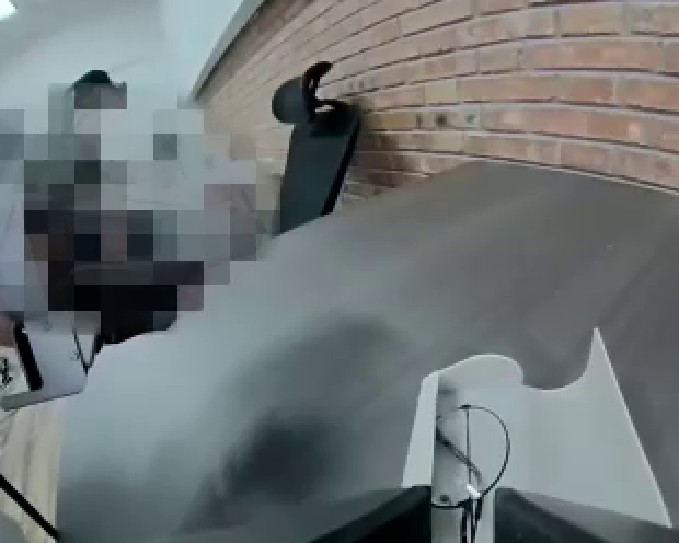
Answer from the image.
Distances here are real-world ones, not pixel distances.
Question: For the log: distance between the spot at pixel x=198, y=458 and the spot at pixel x=677, y=502?
Answer: 27.4 cm

Question: distance camera the spot at pixel x=430, y=397
Answer: 16.1 cm

Question: Give me the depth of the spot at pixel x=198, y=458.
Answer: 20.2 cm

Question: camera to the spot at pixel x=268, y=432 distance pls
Answer: 20.2 cm

Question: Estimate the distance from the camera to the spot at pixel x=677, y=502.
Answer: 7.0 cm

